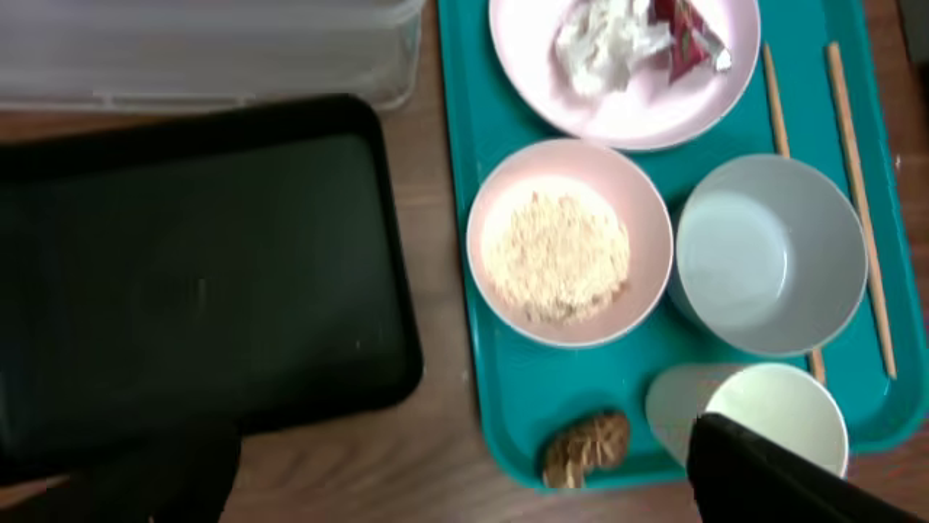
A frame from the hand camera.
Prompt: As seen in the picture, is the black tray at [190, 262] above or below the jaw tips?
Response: above

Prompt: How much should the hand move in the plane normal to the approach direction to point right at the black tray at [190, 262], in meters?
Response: left by 0.174 m, down by 0.058 m

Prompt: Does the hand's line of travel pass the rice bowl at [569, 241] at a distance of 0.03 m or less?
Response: no

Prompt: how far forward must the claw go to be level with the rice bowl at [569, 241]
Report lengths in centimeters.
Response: about 20.6 cm

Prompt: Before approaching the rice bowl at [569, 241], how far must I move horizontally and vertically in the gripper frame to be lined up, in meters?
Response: right by 0.067 m, down by 0.048 m

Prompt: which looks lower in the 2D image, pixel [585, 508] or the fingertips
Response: pixel [585, 508]

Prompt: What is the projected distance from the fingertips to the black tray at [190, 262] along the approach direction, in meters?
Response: about 0.196 m

